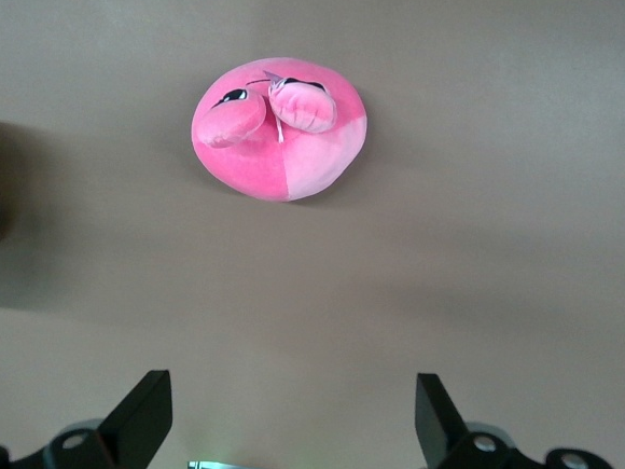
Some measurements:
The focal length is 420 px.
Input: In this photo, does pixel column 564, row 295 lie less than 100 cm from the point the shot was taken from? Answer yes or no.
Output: yes
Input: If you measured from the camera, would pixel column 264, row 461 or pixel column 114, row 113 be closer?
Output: pixel column 114, row 113
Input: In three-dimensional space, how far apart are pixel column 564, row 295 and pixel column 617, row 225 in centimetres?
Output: 11.7
